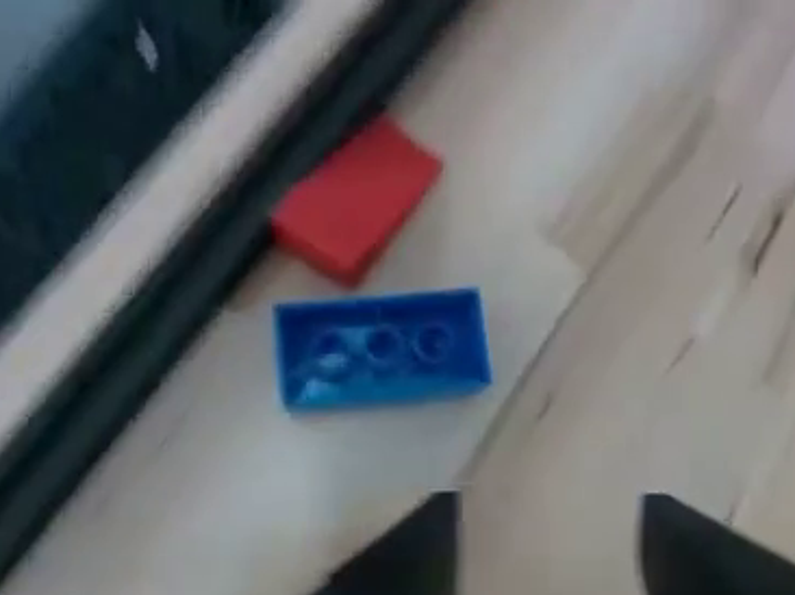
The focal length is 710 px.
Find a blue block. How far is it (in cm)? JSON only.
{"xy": [385, 348], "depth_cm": 22.2}
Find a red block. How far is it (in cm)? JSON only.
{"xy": [342, 213], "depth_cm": 22.4}
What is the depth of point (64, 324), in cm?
21.5
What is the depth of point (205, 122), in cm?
23.9
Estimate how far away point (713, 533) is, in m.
0.09
